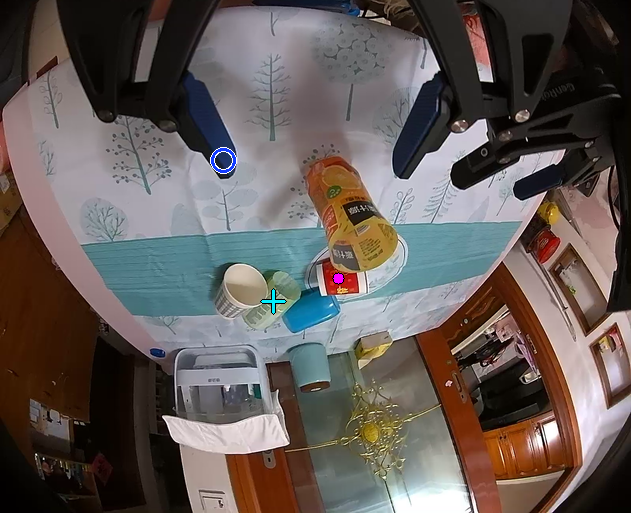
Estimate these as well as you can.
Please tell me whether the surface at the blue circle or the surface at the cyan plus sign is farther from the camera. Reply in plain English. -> the surface at the cyan plus sign
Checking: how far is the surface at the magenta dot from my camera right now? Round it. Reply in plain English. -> Depth: 37 centimeters.
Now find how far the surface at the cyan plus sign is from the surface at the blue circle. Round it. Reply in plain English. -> Just about 29 centimeters.
